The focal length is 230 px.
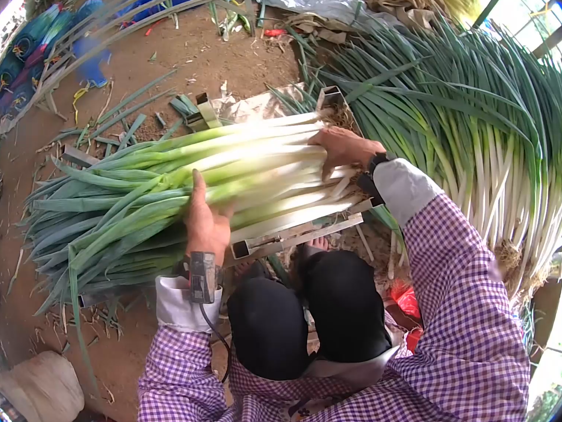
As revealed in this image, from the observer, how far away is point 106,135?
2.649ft

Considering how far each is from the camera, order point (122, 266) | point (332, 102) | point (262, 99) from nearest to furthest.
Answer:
point (122, 266), point (332, 102), point (262, 99)

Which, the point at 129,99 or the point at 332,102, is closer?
the point at 332,102

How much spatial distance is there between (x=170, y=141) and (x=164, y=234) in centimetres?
20.4

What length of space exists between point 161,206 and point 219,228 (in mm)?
104

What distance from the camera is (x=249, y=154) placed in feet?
1.283

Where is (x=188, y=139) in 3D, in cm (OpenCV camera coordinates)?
(-20.1, -15.6, 45.1)

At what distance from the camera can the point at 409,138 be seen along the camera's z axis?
64.2cm

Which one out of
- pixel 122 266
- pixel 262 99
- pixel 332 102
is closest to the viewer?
pixel 122 266

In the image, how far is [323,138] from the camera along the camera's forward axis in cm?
41.1

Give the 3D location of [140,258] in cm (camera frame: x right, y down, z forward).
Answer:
(-30.2, 10.4, 41.4)

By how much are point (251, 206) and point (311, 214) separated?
135 mm

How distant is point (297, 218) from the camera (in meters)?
0.500

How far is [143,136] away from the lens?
81.8cm

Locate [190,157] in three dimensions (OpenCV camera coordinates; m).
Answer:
(-0.188, -0.110, 0.436)

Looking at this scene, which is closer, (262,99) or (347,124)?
(347,124)

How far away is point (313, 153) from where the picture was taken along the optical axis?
0.425 metres

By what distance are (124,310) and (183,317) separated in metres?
0.750

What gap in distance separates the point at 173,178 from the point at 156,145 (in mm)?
150

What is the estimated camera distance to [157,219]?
0.344m

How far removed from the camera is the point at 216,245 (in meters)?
0.327

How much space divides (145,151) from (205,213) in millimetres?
247
